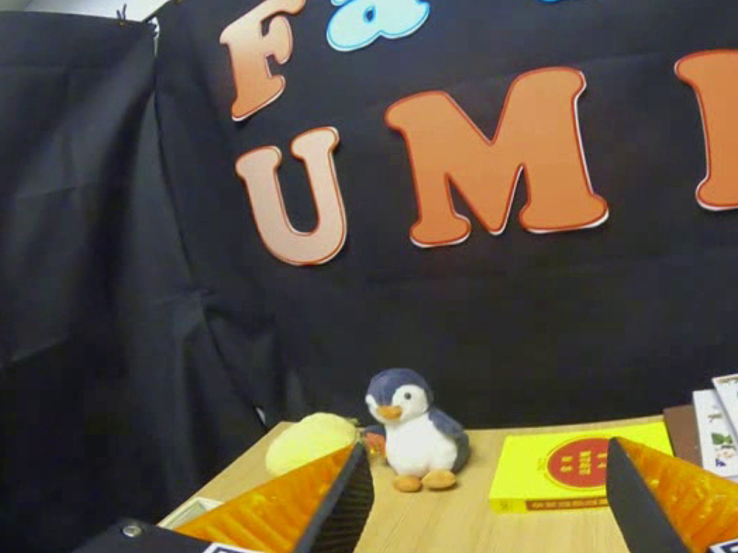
Input: Need depth of the toy penguin at <416, 429> from the camera. Roughly is fine.
Output: Approximately 66cm
Input: distance from the toy penguin at <416, 429> to the rounded plush at <310, 438>? Roughly is fine.
Output: Approximately 18cm
Input: What distance is the surface at <534, 522> from the camera at? Roughly is fine.
Output: Approximately 49cm
